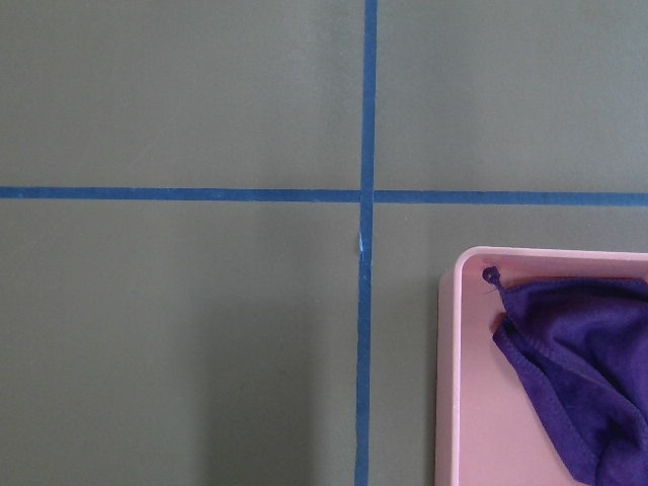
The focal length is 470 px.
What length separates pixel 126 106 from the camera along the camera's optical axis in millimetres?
392

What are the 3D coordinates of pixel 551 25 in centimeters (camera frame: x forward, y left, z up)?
(37.4, -18.2, 17.3)

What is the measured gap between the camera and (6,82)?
15.83 inches

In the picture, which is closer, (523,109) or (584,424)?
(584,424)

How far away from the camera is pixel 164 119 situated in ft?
1.275

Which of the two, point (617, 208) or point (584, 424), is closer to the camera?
point (584, 424)

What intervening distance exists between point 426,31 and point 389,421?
0.311 meters

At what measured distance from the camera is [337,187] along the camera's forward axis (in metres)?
0.374

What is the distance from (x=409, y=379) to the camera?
35.7 cm

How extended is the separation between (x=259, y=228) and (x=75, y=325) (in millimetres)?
169

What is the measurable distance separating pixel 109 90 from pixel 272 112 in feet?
0.464

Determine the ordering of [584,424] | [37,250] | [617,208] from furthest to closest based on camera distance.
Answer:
1. [37,250]
2. [617,208]
3. [584,424]

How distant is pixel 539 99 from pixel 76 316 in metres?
0.409

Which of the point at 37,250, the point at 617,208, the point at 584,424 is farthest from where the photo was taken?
the point at 37,250

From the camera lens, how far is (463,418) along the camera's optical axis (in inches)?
13.75

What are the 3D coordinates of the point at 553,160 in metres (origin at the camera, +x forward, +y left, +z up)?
(0.364, -0.179, 0.063)

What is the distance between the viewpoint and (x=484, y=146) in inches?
14.53

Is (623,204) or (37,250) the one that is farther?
(37,250)

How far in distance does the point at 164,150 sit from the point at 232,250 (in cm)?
10.2

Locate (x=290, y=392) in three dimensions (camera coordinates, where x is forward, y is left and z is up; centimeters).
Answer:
(36.2, 2.6, -11.7)

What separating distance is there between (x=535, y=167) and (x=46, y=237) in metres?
0.400

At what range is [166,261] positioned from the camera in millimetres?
378

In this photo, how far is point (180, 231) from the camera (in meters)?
0.379
